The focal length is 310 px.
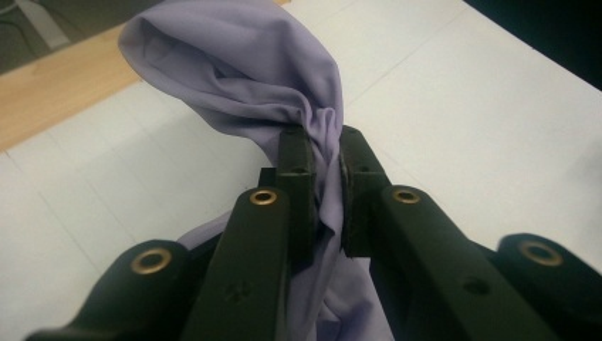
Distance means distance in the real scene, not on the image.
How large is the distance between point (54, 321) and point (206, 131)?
0.173 metres

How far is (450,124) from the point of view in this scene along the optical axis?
325mm

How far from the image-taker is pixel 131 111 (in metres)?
0.278

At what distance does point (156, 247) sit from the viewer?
0.064m

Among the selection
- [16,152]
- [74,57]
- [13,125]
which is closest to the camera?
[16,152]

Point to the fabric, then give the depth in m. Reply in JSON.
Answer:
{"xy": [243, 64], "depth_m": 0.114}

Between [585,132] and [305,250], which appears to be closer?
[305,250]

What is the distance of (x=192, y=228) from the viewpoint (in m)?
0.240

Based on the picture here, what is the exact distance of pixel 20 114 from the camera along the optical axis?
10.96 inches

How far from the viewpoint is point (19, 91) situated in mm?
289

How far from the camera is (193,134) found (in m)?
0.276

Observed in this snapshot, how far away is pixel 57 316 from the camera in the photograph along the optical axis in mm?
202

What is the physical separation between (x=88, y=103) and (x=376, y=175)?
1.025ft

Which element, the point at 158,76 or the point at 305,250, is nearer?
the point at 305,250

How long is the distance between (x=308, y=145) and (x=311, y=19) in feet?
1.044

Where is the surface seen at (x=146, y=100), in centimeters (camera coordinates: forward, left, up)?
(28.5, 14.3, 6.6)

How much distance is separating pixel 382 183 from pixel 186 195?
7.93 inches

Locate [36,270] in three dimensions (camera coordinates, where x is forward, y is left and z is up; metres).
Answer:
(0.212, 0.183, -0.069)
